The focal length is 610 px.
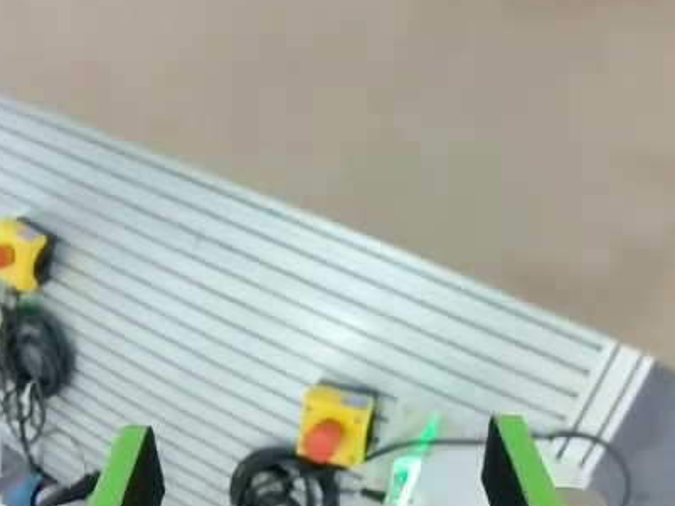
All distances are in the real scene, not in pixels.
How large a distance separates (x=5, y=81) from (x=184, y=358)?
1.344 ft

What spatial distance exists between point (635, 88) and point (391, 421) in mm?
448

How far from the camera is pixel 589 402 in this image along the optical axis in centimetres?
61.8

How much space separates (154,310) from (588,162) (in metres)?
0.554

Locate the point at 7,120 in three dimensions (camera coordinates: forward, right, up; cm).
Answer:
(78.2, -47.5, 19.5)

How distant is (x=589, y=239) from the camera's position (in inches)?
18.22

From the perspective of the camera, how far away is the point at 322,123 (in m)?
0.509

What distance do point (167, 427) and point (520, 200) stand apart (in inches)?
22.62

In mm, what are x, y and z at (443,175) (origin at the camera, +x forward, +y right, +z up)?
(488, 86, 63)

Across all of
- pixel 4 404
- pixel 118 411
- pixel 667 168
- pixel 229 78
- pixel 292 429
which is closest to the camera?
pixel 667 168

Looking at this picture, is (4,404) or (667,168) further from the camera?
(4,404)

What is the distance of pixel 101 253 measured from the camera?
771mm

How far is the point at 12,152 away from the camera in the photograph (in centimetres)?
78.9

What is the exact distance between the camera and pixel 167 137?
1.817 feet

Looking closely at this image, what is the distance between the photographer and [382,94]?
0.489 meters

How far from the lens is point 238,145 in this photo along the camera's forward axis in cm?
53.5

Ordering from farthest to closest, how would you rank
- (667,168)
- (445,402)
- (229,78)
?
1. (445,402)
2. (229,78)
3. (667,168)

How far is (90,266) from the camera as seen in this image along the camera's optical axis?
0.782 meters

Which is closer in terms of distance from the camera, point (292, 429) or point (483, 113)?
point (483, 113)

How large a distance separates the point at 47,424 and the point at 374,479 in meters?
0.532

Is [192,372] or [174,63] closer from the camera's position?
[174,63]

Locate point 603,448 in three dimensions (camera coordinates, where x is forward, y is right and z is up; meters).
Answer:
(0.621, 0.301, -0.218)

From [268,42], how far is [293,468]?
19.57 inches
